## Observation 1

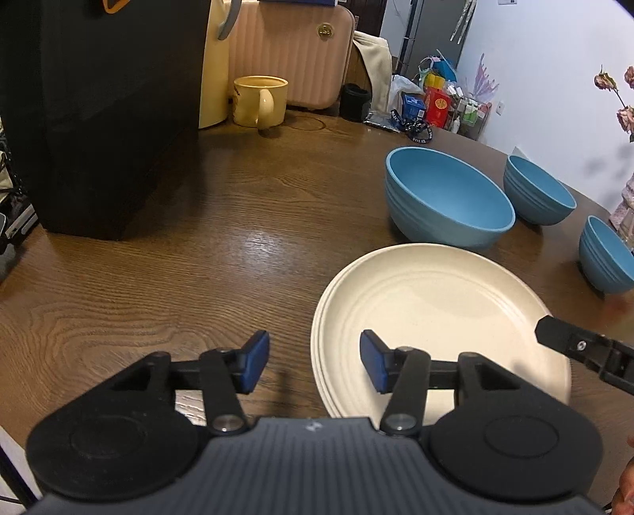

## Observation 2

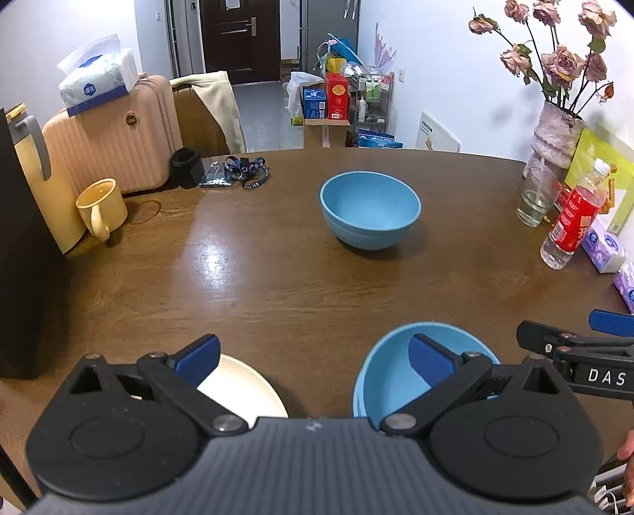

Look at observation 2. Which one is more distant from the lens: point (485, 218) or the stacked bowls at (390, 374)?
point (485, 218)
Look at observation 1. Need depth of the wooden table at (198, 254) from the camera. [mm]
approximately 258 millimeters
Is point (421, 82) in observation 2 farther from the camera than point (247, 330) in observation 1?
yes
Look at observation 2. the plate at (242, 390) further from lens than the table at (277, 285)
no
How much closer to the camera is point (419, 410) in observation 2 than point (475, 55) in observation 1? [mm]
1817 millimeters
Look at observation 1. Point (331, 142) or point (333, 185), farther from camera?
point (331, 142)
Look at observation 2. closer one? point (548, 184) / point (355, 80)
point (548, 184)
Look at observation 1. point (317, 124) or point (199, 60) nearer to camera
point (199, 60)
